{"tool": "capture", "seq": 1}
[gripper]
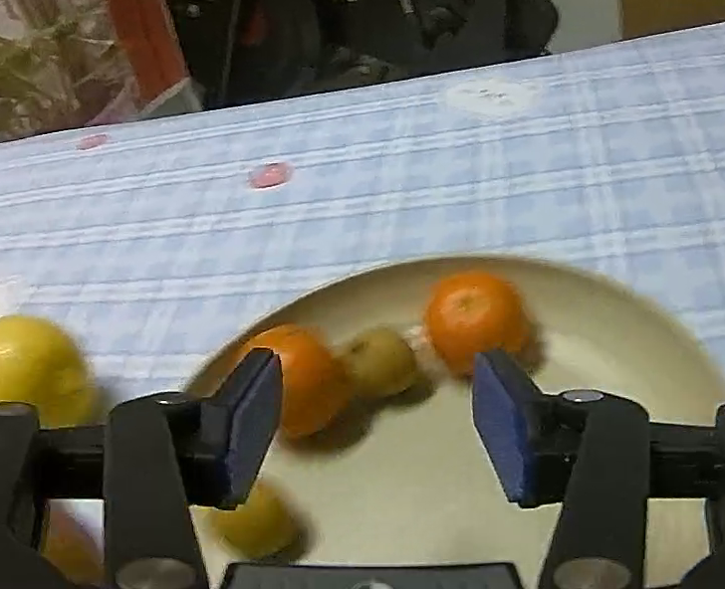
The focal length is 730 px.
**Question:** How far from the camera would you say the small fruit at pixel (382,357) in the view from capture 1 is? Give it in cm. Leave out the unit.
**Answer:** 25.5

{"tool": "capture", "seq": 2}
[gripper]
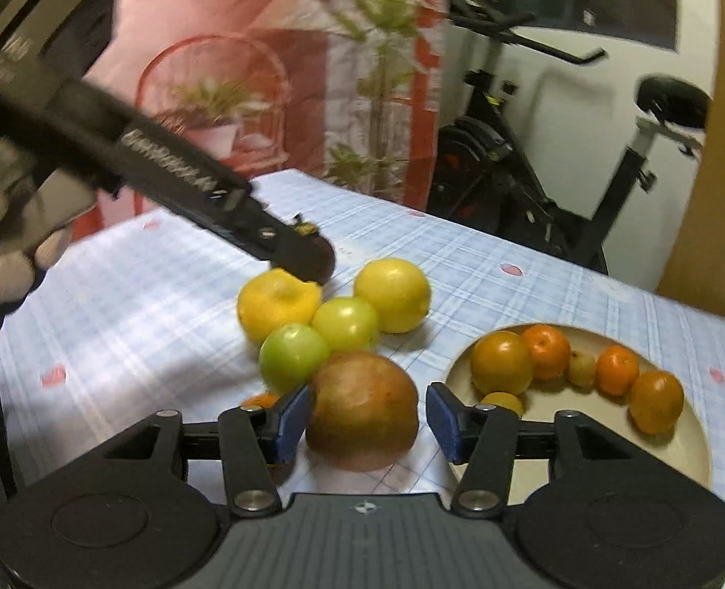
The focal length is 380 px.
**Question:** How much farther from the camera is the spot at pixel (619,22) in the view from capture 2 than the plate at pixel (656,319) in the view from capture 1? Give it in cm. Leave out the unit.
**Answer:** 62.5

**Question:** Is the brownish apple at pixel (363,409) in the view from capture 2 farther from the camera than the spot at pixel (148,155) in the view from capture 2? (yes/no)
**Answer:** Yes.

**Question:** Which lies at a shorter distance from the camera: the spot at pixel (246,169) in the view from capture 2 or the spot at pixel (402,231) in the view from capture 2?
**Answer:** spot at pixel (402,231) in the view from capture 2

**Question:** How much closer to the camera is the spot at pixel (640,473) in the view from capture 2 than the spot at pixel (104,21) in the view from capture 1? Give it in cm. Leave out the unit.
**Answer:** 104.7

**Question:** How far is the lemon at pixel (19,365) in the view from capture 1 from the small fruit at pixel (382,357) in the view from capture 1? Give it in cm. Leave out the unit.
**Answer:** 14.0

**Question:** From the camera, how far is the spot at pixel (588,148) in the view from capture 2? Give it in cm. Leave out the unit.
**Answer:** 106.7

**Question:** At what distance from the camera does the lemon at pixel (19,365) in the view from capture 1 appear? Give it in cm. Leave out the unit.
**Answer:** 26.5

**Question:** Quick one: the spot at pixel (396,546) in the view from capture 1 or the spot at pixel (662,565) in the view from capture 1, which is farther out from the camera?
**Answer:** spot at pixel (396,546) in the view from capture 1

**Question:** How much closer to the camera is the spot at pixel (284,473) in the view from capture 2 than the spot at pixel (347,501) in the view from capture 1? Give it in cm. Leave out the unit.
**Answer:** 5.5

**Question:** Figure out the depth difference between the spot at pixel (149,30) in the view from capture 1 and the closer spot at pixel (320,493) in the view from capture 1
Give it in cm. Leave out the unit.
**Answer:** 92.3

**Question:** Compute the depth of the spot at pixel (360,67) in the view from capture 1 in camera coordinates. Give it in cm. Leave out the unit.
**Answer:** 131.1

